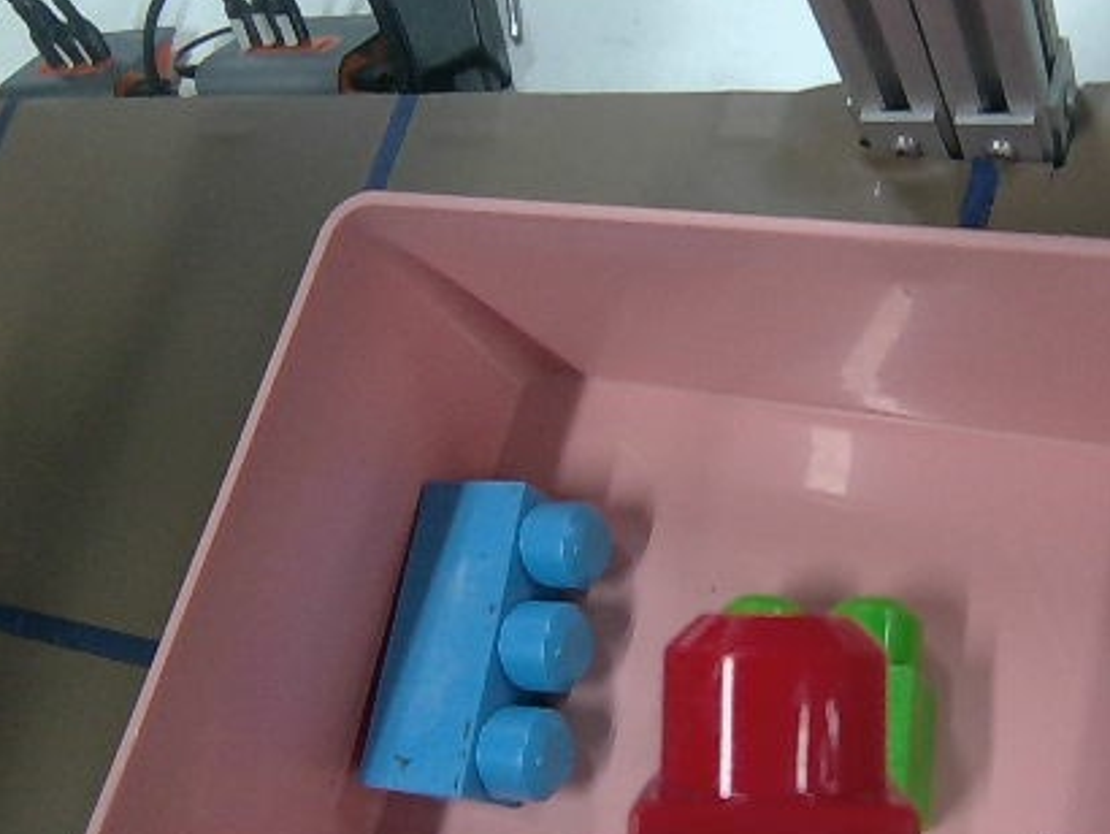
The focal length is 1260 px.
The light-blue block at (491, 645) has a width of 6 cm.
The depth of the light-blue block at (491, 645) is 37 cm.
